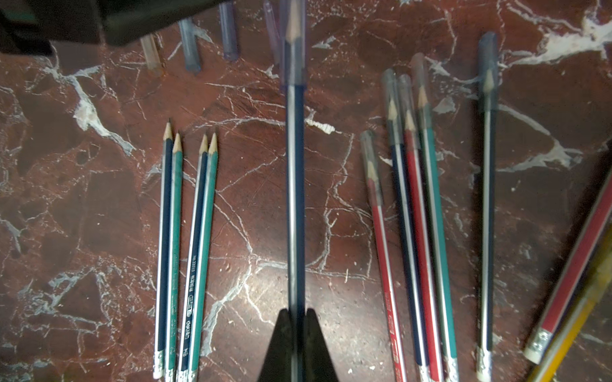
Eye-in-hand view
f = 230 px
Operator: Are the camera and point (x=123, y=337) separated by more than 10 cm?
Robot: Yes.
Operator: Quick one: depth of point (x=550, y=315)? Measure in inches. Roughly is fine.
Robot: Around 6 in.
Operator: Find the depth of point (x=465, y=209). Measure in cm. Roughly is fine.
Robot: Point (x=465, y=209) sits about 15 cm away.
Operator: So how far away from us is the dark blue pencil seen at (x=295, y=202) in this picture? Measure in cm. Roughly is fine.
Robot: That's 9 cm.
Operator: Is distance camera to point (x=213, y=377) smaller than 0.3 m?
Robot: Yes.
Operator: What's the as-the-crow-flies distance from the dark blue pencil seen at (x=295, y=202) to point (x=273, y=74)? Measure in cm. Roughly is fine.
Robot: About 12 cm.
